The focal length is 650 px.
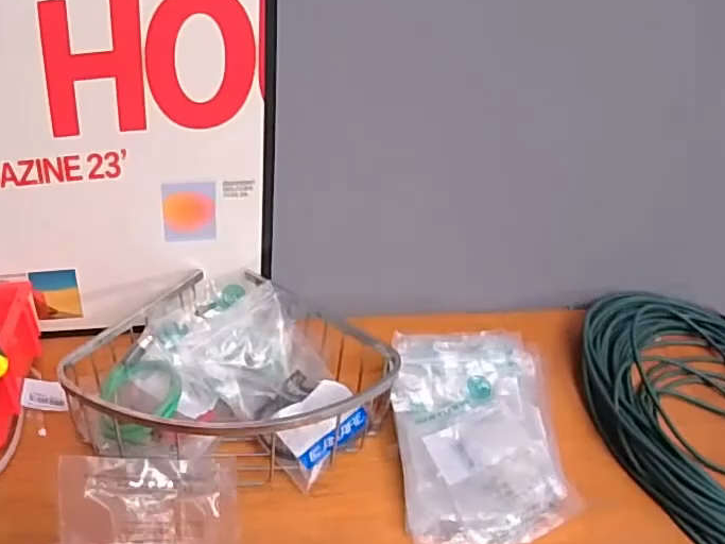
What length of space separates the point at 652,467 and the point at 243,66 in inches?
21.36

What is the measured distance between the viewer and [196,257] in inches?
25.30

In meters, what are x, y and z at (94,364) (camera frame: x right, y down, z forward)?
(-0.246, 0.084, 0.563)

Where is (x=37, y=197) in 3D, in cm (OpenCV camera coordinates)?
(-30.4, -7.7, 56.2)

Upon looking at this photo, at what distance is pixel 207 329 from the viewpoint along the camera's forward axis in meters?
0.59

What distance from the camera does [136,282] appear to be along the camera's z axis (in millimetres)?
641

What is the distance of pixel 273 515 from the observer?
0.52 m

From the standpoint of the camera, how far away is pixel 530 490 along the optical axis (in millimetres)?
538

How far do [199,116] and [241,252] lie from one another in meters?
0.15

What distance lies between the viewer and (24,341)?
0.56 meters

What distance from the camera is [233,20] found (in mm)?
521

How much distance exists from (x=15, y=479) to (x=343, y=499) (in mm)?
293

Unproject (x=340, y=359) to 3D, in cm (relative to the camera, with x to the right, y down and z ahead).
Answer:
(-2.0, 8.4, 62.8)

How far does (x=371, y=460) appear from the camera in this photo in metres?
0.57

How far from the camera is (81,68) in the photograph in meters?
0.51
